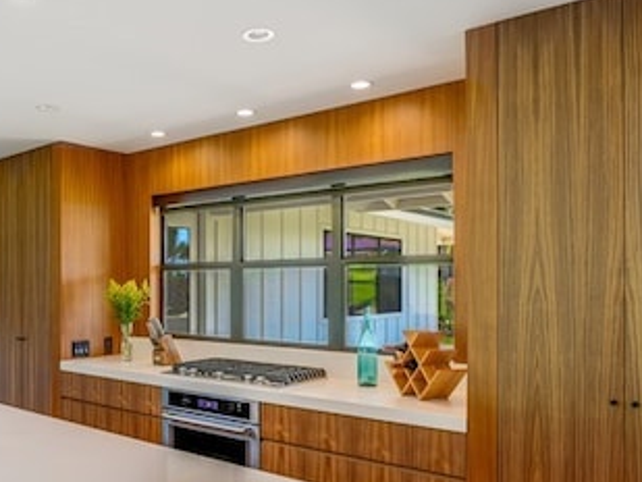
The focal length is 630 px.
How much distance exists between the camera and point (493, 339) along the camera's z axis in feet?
7.77

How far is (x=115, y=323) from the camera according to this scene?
4.12 metres

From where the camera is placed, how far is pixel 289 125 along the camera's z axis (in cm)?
358

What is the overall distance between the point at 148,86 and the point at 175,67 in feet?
0.93

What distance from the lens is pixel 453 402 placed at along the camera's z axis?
108 inches

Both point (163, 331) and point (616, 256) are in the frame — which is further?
point (163, 331)

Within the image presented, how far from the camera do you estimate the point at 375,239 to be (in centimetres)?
353

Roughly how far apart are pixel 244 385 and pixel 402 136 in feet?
4.66

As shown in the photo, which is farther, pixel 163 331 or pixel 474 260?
pixel 163 331

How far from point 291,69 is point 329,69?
0.16 metres

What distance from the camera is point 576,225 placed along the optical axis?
2.26m

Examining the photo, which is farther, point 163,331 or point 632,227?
point 163,331

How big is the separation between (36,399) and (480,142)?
310 centimetres

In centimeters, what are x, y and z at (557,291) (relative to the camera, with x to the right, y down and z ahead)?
(76, 18, 227)

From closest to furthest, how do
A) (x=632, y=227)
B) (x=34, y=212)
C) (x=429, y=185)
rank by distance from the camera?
1. (x=632, y=227)
2. (x=429, y=185)
3. (x=34, y=212)

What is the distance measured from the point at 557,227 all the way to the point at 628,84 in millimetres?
474

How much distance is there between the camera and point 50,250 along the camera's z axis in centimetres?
380

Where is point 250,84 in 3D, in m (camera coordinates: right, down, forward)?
(-0.34, -0.71, 2.94)

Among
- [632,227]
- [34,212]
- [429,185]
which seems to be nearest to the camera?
[632,227]

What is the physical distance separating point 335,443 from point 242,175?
172 centimetres

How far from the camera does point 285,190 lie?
3745 mm

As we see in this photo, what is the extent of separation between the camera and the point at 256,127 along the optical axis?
3.70 meters

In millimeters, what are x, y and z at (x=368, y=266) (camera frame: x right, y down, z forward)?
(231, 148, 3480)
